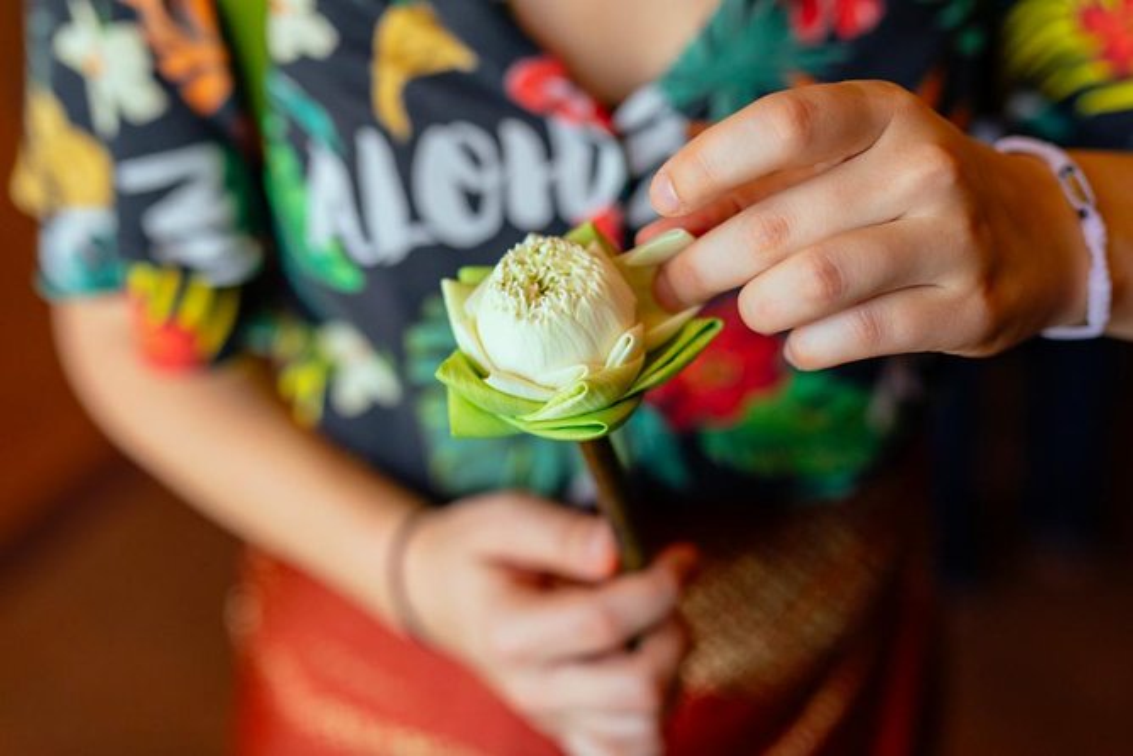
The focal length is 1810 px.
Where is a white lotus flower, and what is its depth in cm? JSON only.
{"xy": [563, 316], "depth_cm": 47.6}
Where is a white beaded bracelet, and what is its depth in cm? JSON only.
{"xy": [1089, 233], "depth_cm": 56.8}
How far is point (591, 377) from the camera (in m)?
0.471
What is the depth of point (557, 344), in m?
0.477
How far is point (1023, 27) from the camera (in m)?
0.702
